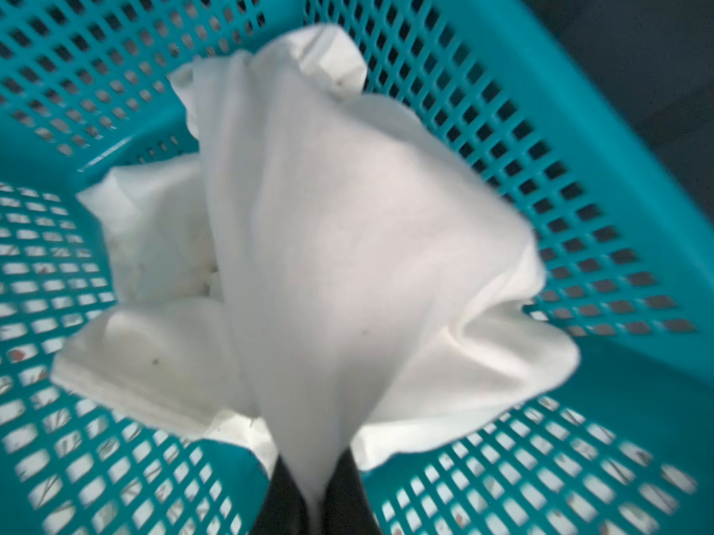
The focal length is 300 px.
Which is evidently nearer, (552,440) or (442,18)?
(442,18)

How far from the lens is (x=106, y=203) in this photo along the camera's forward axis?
0.172 metres

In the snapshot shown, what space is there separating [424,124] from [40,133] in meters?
0.232

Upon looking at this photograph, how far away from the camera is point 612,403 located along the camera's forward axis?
15.3 cm

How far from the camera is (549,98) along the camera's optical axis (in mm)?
127

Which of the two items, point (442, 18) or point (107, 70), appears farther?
point (107, 70)

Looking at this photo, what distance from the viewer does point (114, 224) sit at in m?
0.177

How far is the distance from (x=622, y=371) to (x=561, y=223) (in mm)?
69

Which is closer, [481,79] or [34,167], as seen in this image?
[481,79]

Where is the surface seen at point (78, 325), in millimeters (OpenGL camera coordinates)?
(-148, -29, -141)

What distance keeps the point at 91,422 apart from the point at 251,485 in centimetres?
9.9

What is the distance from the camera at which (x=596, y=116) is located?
0.407ft

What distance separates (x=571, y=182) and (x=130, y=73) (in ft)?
0.802

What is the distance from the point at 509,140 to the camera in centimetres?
14.2

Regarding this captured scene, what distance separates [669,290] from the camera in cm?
13.2

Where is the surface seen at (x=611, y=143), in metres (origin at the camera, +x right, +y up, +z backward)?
(0.093, 0.043, -0.124)

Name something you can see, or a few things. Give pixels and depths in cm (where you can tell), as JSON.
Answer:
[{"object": "crumpled white t-shirt", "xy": [344, 254]}, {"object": "teal basket", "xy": [600, 185], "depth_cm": 13.0}]

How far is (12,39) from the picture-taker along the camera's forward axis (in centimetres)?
12.3
